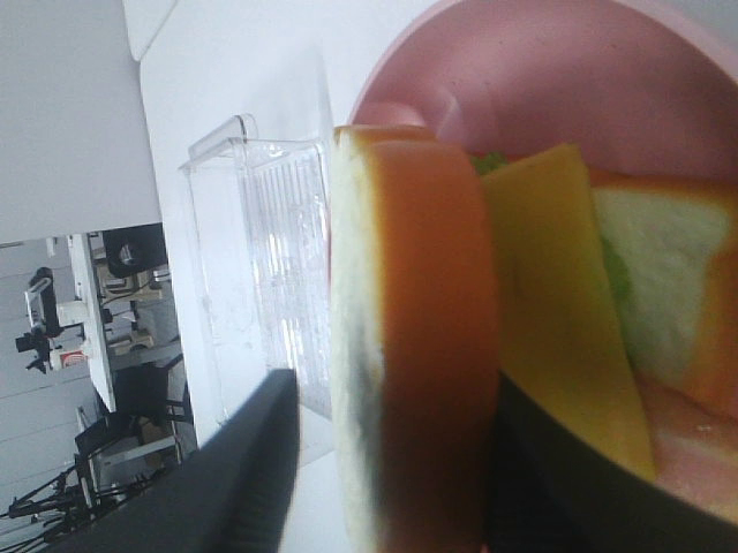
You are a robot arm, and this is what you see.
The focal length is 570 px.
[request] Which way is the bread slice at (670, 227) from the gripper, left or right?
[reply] right
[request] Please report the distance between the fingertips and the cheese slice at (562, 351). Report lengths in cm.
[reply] 5.4
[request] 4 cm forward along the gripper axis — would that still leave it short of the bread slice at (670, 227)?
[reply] no
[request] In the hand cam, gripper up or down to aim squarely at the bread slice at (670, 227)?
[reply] up
